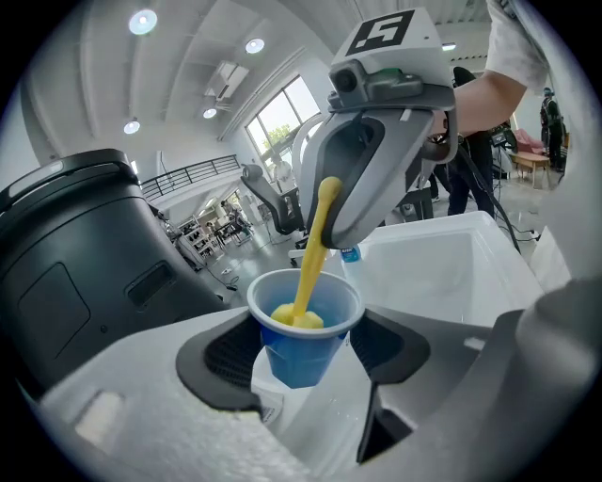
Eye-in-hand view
Judging by depth only, is the blue cup located at (304, 324) nearer to the viewer than the point at (173, 259)? Answer yes or no.
yes
Find the distance between the brush located at (313, 248) and the camera. Round it.
Approximately 0.08 metres.
How far does the point at (252, 119) lie from the point of view of this shot? Round it.
I'd estimate 4.39 metres.
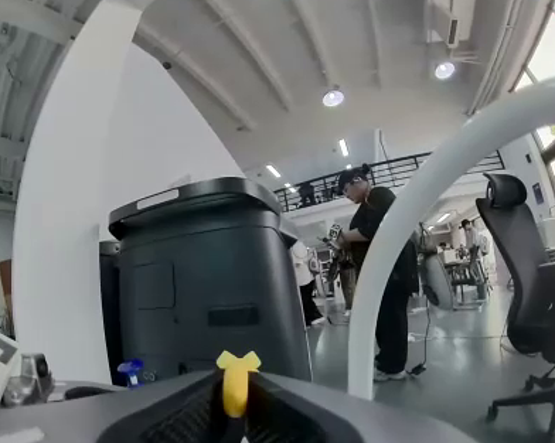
Judging by depth only, is the point at (283, 193) nearer to the viewer than the point at (415, 157)? Answer yes or no.
no
Find the distance between the brush located at (237, 382) and the camera. Round it.
Approximately 0.08 metres.
How far does the point at (422, 387) lie from the point of view of this shot? Round it.
I'd estimate 1.06 metres.
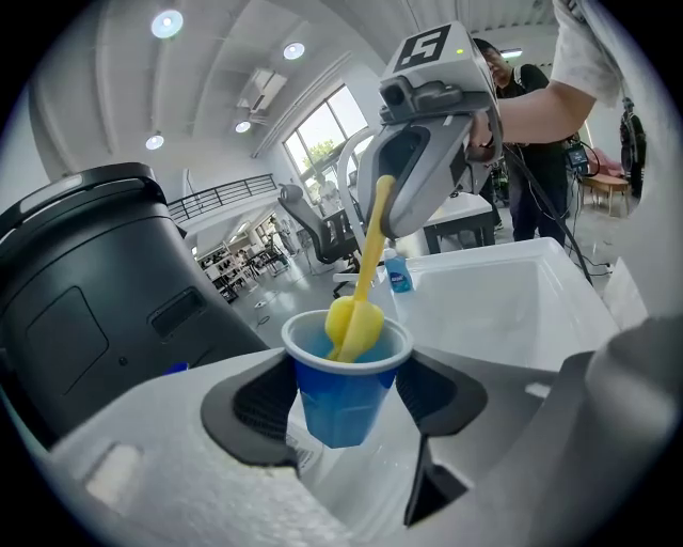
Judging by depth only, is the brush located at (365, 258) nearer to the viewer than the point at (237, 327)? Answer yes or no.
yes
Find the distance between the point at (438, 196) and the camera. Round it.
Approximately 0.09 metres.
How far does the point at (426, 152) lie from the point of view of this shot? Round it.
I'd estimate 0.08 metres.
